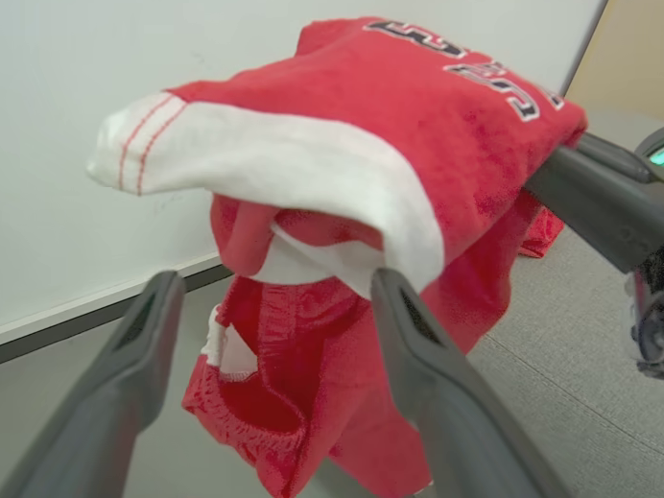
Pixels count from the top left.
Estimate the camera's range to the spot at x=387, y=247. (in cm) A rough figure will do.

12 centimeters

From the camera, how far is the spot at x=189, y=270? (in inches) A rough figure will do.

33 inches

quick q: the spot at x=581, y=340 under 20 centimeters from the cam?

no

